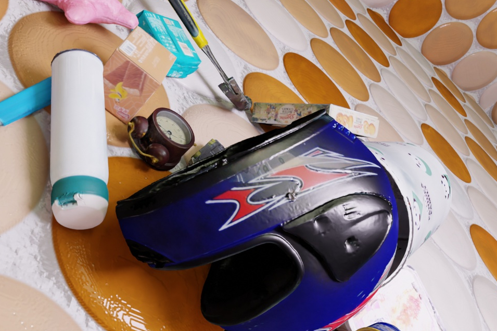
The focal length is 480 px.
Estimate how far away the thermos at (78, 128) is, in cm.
57.3
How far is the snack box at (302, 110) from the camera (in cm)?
94.8
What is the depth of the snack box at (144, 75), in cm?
70.5
